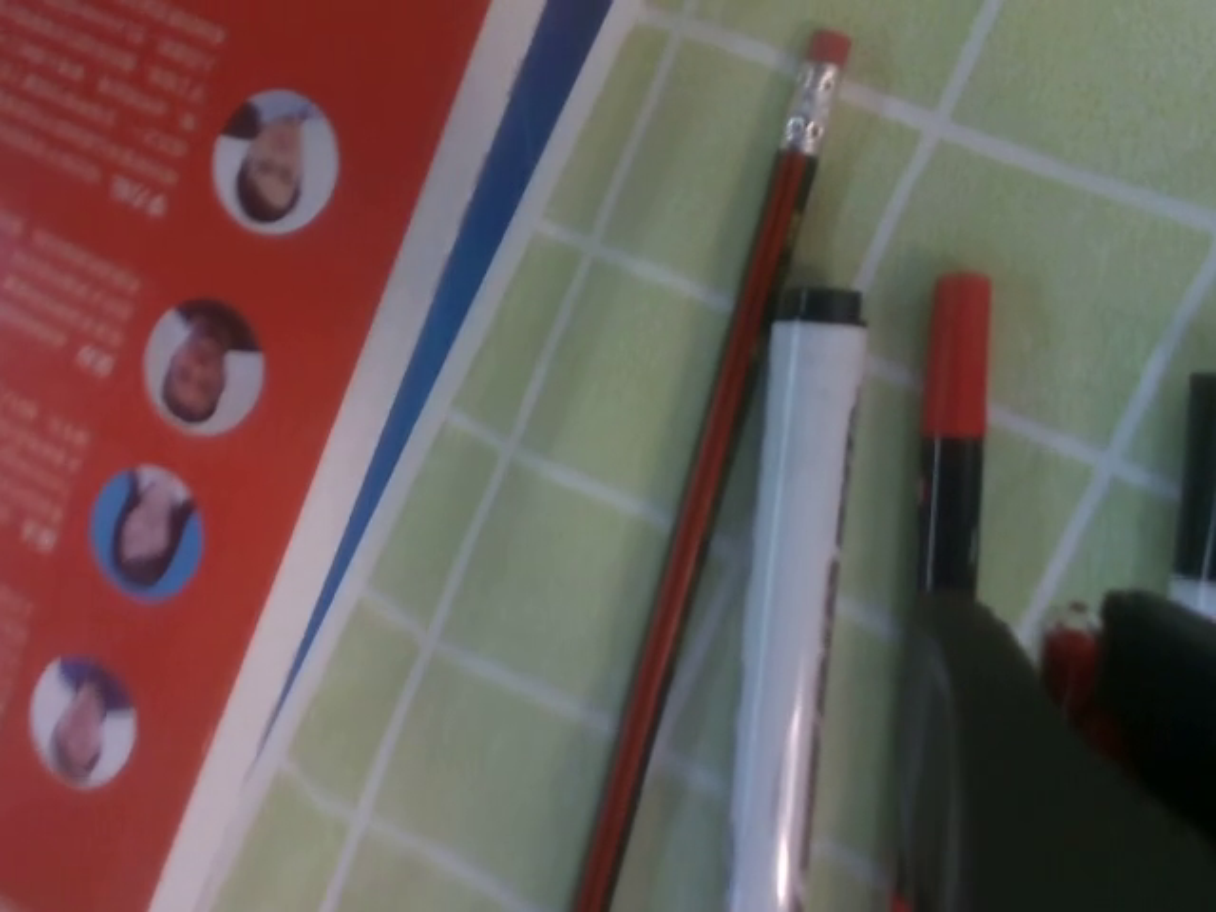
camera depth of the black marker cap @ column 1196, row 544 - 17.4cm
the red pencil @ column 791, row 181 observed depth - 19.6cm
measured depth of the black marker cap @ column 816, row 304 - 19.0cm
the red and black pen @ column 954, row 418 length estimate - 5.2cm
